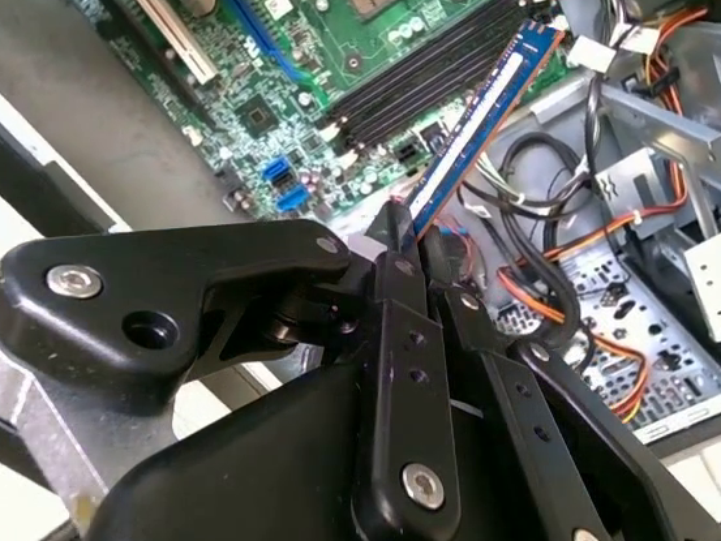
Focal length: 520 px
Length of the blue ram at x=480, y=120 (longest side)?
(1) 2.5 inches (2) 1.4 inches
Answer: (1)
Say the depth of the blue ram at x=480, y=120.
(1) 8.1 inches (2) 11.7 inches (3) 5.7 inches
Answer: (3)
